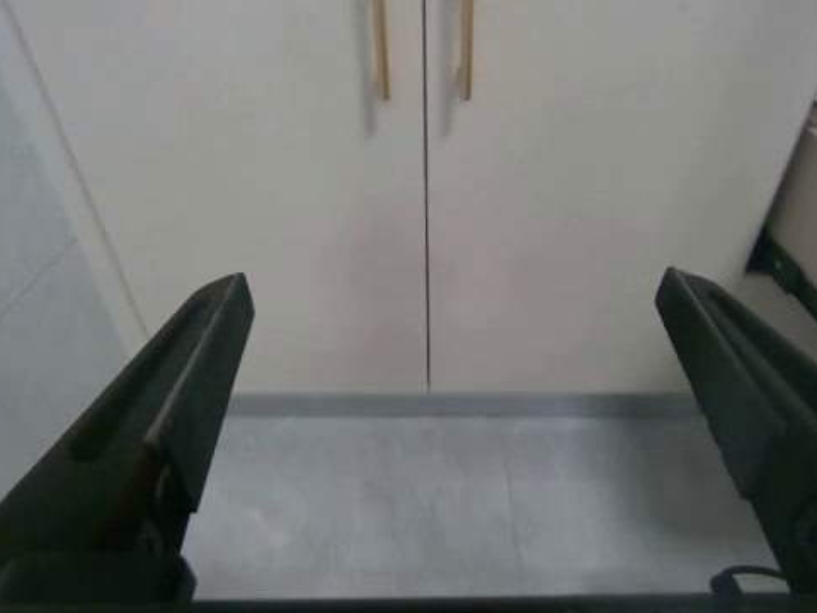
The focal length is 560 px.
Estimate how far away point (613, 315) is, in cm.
75.3
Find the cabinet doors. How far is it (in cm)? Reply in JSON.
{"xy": [419, 171], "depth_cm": 62.5}
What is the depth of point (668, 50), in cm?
53.5
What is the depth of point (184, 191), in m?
0.646
